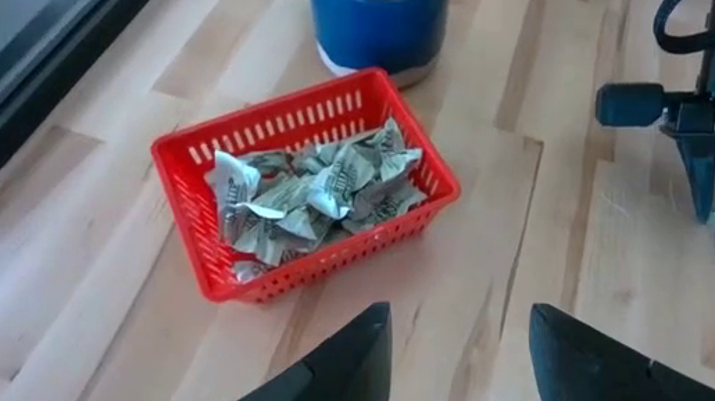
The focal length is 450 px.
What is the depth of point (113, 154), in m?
0.32
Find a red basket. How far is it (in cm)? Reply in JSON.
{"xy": [326, 113], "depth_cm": 30.7}
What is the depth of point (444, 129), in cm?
35.5
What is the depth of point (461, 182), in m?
0.34
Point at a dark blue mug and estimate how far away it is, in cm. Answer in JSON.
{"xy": [379, 25], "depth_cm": 30.8}
